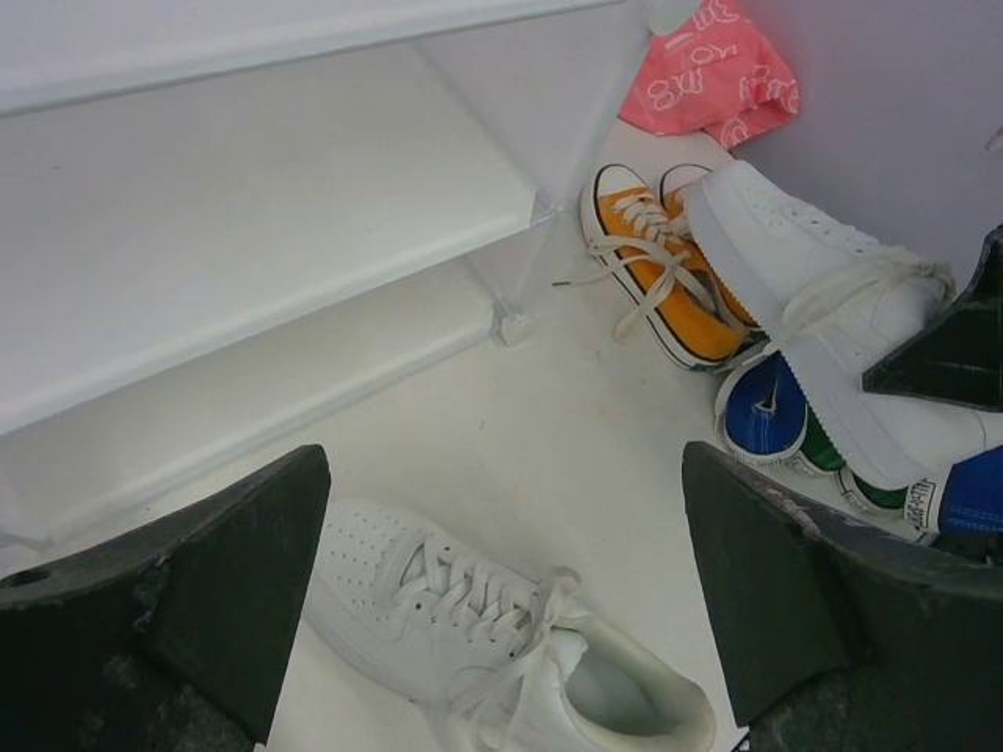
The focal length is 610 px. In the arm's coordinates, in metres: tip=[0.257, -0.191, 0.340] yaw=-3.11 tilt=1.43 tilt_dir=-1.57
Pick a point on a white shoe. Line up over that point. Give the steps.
White shoe: at (837, 296)
Going straight down, the gripper lands at: (408, 628)
Error right in the picture: about 0.262 m
Error up in the picture: about 0.198 m
Picture right, in the arm's axes = (cos(yaw), sin(yaw)) = (cos(-3.11), sin(-3.11)) = (-1.000, -0.032)
Picture up, in the arm's axes = (-sin(yaw), cos(yaw)) = (0.032, -1.000)
Move = error right * picture right + error up * picture up = 0.262 * (-1.000, -0.032) + 0.198 * (0.032, -1.000) = (-0.256, -0.206) m
New position = tip + move = (0.257, -0.191) + (-0.256, -0.206) = (0.001, -0.397) m
Length of the move = sqrt((-0.256)^2 + (-0.206)^2) = 0.329 m
Lined up already (within 0.02 m)? 0.329 >= 0.02, so no
